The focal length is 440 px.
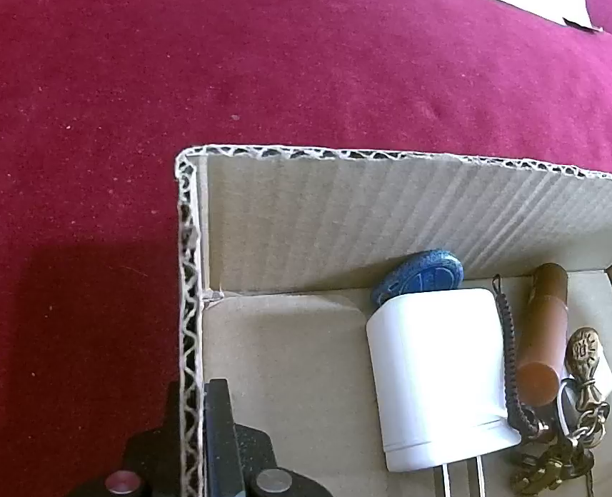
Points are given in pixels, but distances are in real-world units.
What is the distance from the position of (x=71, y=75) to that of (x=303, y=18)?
0.13 m

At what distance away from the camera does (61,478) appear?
10.2 cm

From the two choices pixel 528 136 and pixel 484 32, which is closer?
pixel 528 136

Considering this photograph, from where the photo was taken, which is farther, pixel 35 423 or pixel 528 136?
pixel 528 136

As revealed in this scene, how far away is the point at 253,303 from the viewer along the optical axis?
0.14 metres

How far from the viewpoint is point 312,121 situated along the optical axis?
0.19 metres

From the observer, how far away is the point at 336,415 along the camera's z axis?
13.0cm

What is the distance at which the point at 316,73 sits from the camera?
209mm

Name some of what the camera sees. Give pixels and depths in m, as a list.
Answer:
- white plug adapter (440,370): 0.117 m
- blue disc (419,278): 0.139 m
- brown tube (543,338): 0.125 m

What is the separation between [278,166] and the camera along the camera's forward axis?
0.10 meters

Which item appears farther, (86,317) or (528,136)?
(528,136)

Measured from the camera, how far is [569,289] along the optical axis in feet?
0.57

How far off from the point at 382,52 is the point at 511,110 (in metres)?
0.08

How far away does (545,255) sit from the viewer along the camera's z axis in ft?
0.51

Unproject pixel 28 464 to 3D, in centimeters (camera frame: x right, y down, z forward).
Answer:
(-8.0, 6.6, 10.1)

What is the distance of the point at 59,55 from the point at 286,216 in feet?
0.57

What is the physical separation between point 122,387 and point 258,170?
7.9 cm

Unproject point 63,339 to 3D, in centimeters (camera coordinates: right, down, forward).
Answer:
(-7.7, 2.9, 12.3)
